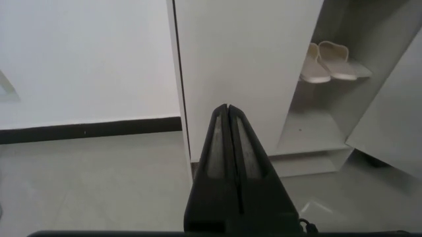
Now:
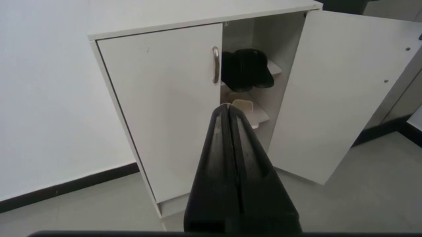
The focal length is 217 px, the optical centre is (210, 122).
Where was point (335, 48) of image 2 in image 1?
out of view
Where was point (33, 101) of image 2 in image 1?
out of view
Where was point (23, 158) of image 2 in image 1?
[54, 79]
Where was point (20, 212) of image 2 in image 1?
[47, 146]
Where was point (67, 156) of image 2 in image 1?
[101, 88]
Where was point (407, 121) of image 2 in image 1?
out of view
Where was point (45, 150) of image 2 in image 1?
[78, 74]
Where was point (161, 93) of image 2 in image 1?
out of view
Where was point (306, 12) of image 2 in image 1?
out of view
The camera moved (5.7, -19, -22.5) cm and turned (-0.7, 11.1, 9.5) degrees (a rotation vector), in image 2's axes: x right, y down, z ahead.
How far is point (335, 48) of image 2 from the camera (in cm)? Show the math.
In image 1: out of view, so can't triangulate
Depth ~ 55.5 cm
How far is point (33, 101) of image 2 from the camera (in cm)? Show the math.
In image 1: out of view, so can't triangulate
Depth ~ 69.7 cm
